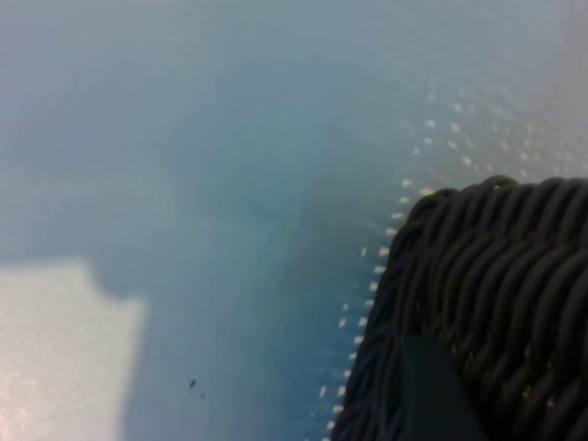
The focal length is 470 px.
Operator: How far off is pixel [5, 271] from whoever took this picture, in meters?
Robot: Roughly 0.096 meters from the viewpoint.
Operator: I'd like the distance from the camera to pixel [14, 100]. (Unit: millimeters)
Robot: Depth: 90 millimeters.
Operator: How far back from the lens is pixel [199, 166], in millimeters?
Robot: 113 millimeters.
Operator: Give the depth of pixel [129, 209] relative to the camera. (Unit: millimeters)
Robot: Roughly 106 millimeters from the viewpoint.
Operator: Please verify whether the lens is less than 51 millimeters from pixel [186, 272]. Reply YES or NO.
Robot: NO
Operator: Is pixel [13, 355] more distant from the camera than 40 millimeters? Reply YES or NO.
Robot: YES
